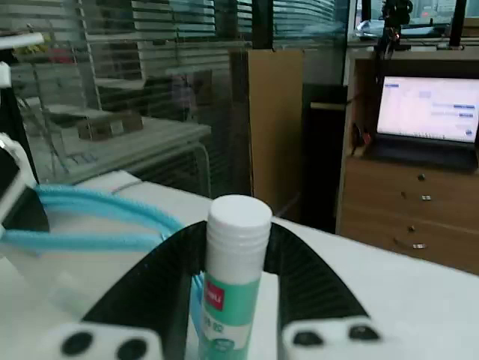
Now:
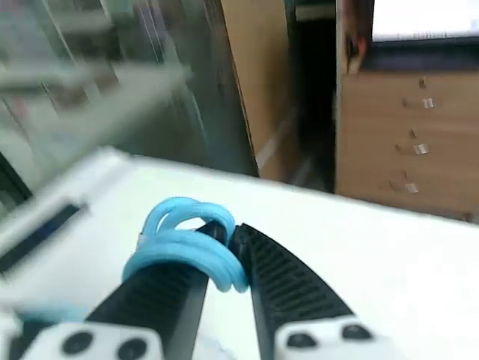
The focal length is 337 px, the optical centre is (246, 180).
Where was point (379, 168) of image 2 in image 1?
hidden
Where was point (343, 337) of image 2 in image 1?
on the gripper
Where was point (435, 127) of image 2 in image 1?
[431, 224]
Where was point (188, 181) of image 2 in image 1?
[192, 200]
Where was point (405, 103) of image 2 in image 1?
[404, 196]
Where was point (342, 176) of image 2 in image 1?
hidden
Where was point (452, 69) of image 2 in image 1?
[450, 170]
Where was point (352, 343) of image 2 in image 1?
on the gripper
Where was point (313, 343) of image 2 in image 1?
on the gripper
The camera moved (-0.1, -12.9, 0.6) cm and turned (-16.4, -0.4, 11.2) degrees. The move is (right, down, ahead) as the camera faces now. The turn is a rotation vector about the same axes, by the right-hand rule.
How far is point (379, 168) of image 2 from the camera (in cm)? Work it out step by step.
In image 1: hidden, so can't triangulate
Depth by eye ≈ 134.3 cm
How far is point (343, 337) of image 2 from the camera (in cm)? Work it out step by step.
In image 1: it moves with the camera, so can't triangulate
Depth by eye ≈ 7.6 cm
